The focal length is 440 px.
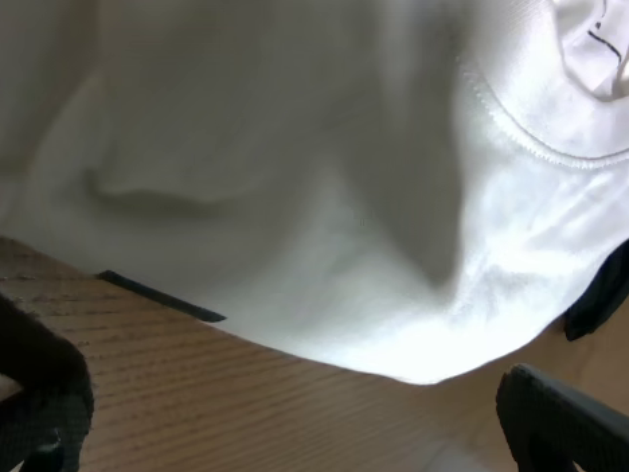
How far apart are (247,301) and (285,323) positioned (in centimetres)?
1.3

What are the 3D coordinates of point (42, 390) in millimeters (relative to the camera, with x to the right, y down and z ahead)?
(-49, 28, 76)

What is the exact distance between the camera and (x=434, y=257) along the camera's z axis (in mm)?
106

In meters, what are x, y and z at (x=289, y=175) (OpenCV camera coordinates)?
(-0.005, -0.011, 0.079)

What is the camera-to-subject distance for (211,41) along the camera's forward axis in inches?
2.50

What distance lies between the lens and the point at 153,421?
0.12 metres

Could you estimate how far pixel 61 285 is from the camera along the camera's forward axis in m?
0.09

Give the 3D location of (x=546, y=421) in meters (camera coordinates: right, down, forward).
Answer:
(0.042, 0.034, 0.081)

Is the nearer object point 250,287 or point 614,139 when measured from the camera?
point 250,287

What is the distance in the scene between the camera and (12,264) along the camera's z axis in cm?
7.7

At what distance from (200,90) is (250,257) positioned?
30mm

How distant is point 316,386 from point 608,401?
0.72 m

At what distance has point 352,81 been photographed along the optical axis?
0.08 m

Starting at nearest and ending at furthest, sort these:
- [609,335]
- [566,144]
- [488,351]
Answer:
1. [566,144]
2. [488,351]
3. [609,335]

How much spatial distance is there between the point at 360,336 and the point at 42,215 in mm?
75

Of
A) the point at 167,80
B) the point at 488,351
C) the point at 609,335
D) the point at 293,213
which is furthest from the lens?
the point at 609,335

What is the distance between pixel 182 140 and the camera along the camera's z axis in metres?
0.07

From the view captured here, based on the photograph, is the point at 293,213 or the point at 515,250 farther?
the point at 515,250

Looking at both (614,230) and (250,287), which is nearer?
(250,287)

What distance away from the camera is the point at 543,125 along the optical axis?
0.11 m

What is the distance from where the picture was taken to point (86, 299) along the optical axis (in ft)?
0.29

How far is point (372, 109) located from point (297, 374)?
0.10 meters

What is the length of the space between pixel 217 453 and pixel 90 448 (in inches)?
1.82
